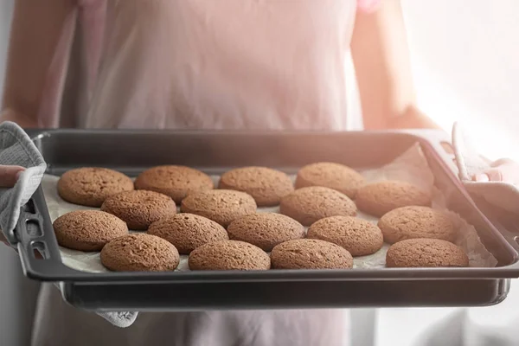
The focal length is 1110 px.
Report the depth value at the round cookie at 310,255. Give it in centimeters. Around 86.7 centimeters.
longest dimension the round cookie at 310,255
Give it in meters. Estimated 0.064 meters.
